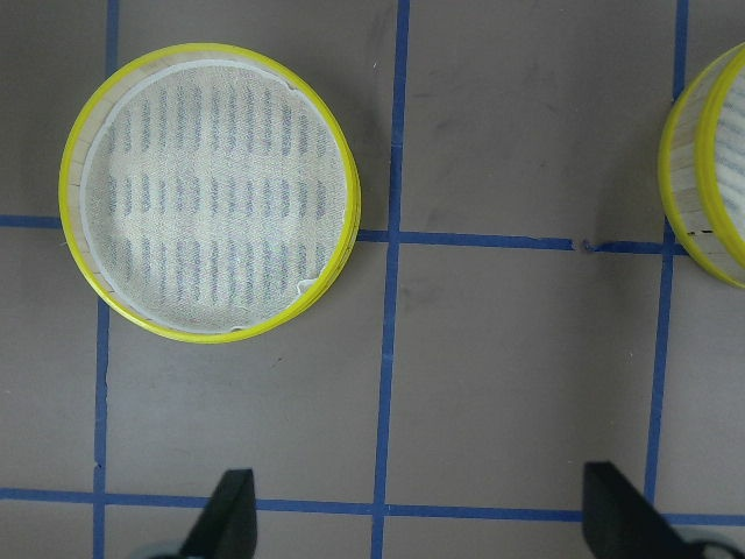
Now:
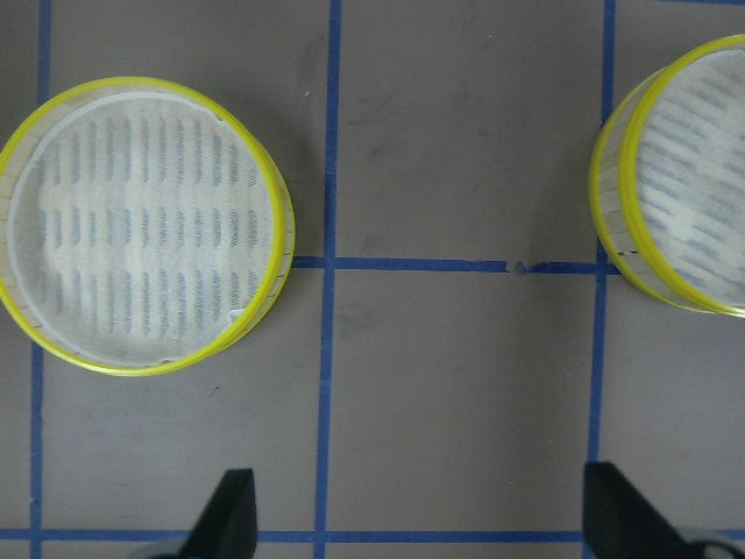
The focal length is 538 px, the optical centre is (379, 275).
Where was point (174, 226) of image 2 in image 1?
[242, 196]
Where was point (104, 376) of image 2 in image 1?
[168, 344]
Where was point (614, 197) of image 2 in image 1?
[688, 174]
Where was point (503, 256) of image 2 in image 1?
[569, 234]
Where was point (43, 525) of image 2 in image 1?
[106, 490]
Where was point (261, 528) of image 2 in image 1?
[319, 499]
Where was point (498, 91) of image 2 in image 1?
[569, 65]
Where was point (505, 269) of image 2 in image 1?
[571, 247]
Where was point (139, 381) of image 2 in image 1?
[202, 350]
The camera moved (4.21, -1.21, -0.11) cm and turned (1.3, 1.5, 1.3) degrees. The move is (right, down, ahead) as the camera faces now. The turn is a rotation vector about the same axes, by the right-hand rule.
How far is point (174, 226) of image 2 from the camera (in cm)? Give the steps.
In image 1: (242, 196)
Lens distortion: small
Corrected for the turn = (242, 196) rotated by (-1.3, -1.5, -1.3) degrees = (226, 211)
Shift in x = 226 - 174 = 52 px
Pixels from centre = 226 - 379 = -153 px
Depth = (focal length * move right - pixels from centre * move ahead) / shift = (538 * 4.21 - (-153) * (-0.11)) / 52 = (2264.98 - 16.83) / 52 = 2248.15 / 52 = 43.2 cm
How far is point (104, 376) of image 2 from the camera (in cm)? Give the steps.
In image 1: (168, 344)
Lens distortion: small
Corrected for the turn = (168, 344) rotated by (-1.3, -1.5, -1.3) degrees = (153, 362)
Shift in x = 153 - 104 = 49 px
Pixels from centre = 153 - 379 = -226 px
Depth = (focal length * move right - pixels from centre * move ahead) / shift = (538 * 4.21 - (-226) * (-0.11)) / 49 = (2264.98 - 24.86) / 49 = 2240.12 / 49 = 45.7 cm
